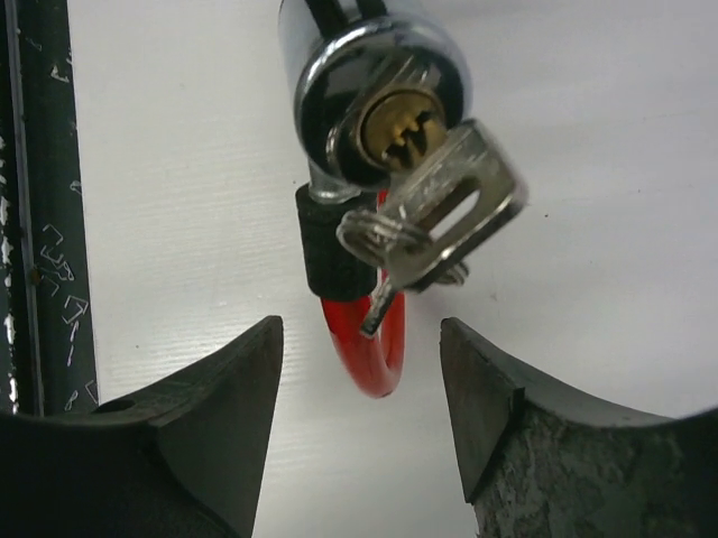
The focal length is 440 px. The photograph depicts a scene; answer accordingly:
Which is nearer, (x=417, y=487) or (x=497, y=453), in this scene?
(x=497, y=453)

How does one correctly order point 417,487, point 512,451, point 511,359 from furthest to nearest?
1. point 417,487
2. point 511,359
3. point 512,451

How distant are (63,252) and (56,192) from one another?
1.55 inches

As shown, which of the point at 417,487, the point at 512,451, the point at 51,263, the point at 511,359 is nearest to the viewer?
the point at 512,451

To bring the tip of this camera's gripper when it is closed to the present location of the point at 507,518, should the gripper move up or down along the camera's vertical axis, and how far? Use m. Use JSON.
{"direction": "down", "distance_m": 0.027}

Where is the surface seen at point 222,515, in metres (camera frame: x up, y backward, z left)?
(-0.049, -0.089, 0.029)

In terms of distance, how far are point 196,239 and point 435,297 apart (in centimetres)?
14.7

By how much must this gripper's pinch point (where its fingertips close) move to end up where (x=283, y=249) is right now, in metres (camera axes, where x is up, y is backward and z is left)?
(0.033, -0.113, 0.047)

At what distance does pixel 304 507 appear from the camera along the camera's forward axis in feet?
0.816

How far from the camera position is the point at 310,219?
92 mm

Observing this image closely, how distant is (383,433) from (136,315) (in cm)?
16.0

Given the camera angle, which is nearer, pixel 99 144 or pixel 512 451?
pixel 512 451

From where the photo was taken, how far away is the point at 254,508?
115 mm

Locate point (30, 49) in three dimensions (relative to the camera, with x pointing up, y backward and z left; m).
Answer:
(0.146, -0.284, 0.217)

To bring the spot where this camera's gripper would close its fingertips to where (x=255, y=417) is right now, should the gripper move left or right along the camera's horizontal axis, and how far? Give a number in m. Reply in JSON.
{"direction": "left", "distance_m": 0.027}

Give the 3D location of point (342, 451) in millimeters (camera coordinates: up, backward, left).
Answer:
(-102, -253, 12)

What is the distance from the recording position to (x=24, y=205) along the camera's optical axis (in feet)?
0.893

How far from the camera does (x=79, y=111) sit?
0.877 feet

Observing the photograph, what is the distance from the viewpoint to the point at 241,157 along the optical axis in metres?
0.267

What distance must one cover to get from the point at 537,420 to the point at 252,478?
77 millimetres

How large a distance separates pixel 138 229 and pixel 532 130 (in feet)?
0.820

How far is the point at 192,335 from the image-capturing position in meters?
0.256

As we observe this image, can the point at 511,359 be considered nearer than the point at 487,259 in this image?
Yes

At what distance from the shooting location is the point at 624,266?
0.270 metres

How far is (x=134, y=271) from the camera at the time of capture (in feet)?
0.848

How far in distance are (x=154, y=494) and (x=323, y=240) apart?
0.055 metres

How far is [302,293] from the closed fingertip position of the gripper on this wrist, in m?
0.117
